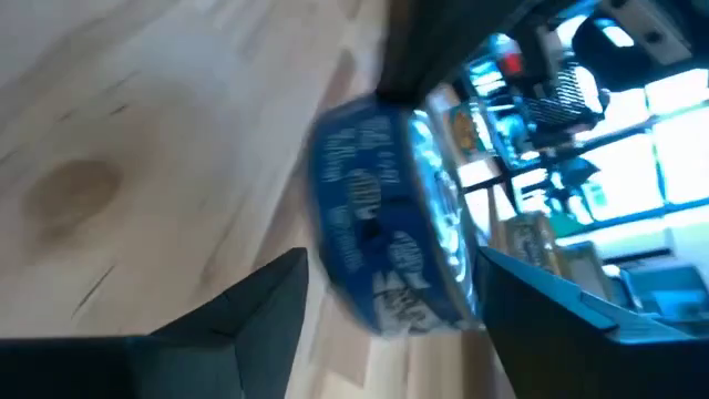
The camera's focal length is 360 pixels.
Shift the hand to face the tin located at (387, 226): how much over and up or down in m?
left by 0.004; up by 0.019

